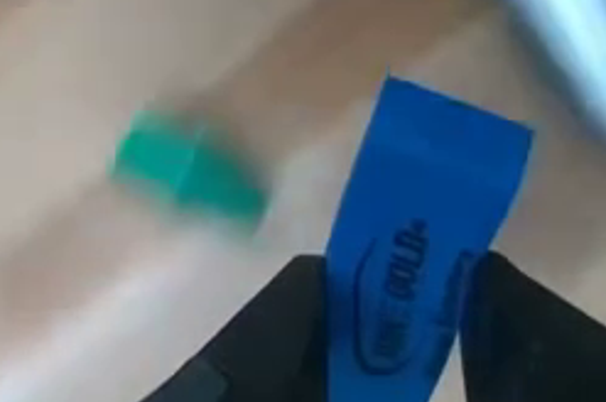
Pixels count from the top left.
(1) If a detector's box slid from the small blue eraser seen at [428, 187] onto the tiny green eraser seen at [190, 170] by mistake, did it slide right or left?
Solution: Left.
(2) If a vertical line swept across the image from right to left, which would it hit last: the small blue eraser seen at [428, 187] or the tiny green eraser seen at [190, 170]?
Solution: The tiny green eraser.
